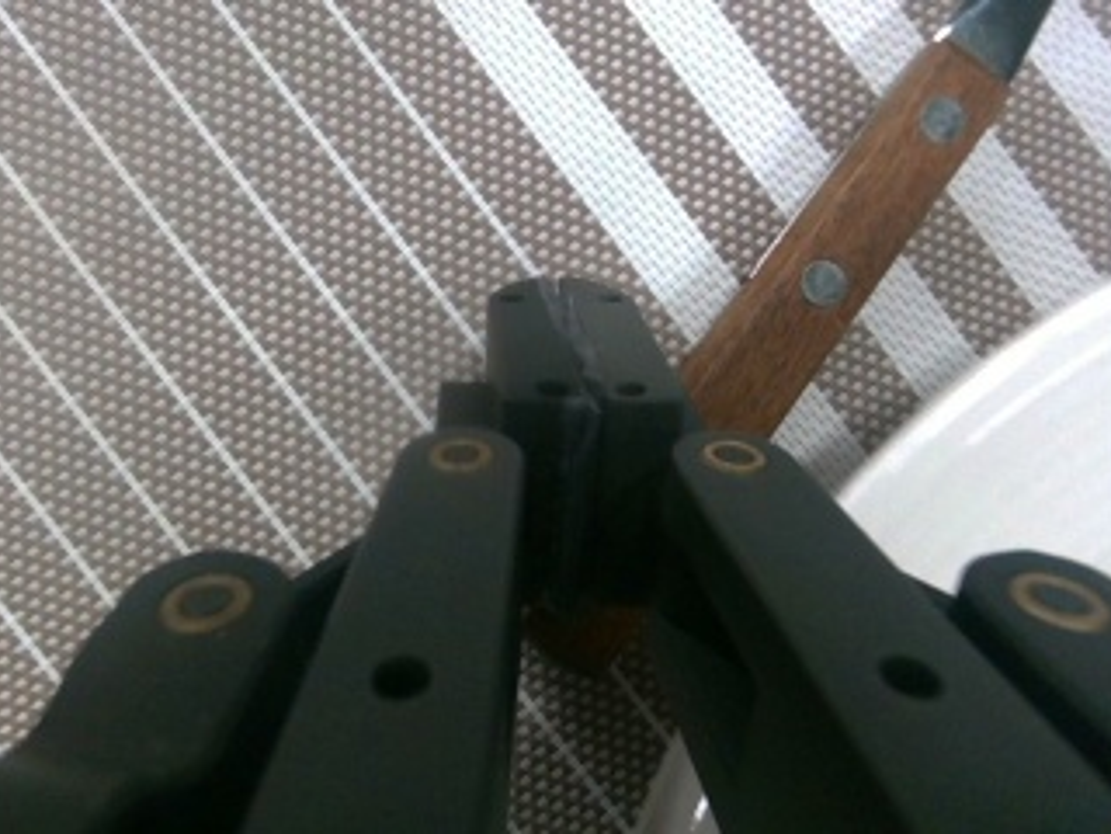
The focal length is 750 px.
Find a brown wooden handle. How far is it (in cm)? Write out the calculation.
Position in the image: (751, 366)
Edges: (802, 211), (882, 272)
Apparent span = √((882 - 802)² + (272 - 211)²) = 101 px
Actual span ≈ 1.3 cm
Depth = focal length × actual span / apparent span = 750 × 1.3 / 101 = 9.7 cm
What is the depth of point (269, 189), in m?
0.105
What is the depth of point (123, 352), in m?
0.104
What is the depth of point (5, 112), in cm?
10.4
